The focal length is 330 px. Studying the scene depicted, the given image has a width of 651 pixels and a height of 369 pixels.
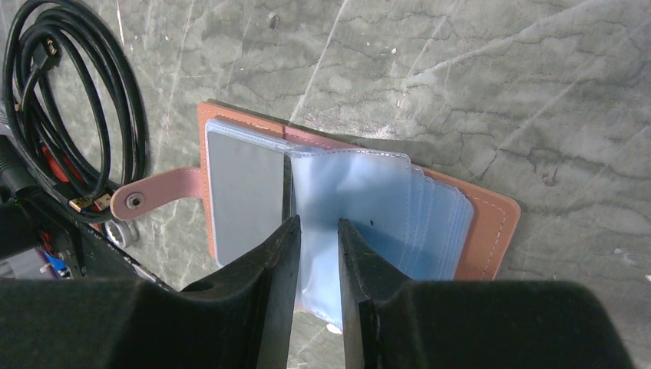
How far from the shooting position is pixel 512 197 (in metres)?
0.11

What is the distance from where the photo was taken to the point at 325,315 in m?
0.18

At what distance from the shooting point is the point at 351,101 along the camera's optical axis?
5.24 inches

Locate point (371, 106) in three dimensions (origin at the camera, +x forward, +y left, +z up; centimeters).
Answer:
(13.0, -1.6, 3.0)

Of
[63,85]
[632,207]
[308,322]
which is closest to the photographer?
[632,207]

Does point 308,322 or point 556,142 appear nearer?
point 556,142

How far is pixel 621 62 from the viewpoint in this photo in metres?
0.09

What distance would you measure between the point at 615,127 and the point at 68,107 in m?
0.35

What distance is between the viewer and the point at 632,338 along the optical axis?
10.9 cm

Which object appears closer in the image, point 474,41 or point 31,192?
point 474,41

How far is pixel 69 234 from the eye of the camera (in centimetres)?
35.4

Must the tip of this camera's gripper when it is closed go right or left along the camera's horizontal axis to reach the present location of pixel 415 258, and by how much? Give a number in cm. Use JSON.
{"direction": "right", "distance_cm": 4.0}

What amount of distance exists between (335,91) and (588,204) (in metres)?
0.10

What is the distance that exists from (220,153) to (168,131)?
5.7 cm

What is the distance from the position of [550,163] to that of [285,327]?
0.323 feet

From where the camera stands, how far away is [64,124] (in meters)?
0.29

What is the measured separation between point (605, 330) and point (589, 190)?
9.0 centimetres

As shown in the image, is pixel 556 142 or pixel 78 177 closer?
pixel 556 142

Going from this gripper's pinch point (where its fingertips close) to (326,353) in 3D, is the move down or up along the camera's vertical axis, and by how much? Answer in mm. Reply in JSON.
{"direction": "down", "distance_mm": 85}

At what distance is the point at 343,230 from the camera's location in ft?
0.41

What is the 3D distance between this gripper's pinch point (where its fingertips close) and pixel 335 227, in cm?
0.9

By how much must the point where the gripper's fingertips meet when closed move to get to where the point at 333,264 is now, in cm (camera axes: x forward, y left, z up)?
(1.5, -0.7, -2.1)

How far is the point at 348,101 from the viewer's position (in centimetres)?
13.4

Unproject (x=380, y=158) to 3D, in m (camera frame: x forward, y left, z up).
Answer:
(0.132, -0.019, 0.010)

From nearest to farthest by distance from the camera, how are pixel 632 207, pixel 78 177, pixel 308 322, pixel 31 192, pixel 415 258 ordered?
pixel 632 207, pixel 415 258, pixel 308 322, pixel 78 177, pixel 31 192

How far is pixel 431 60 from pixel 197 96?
12.8 centimetres

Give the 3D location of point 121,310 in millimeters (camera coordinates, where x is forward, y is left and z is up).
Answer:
(31, 20, -12)
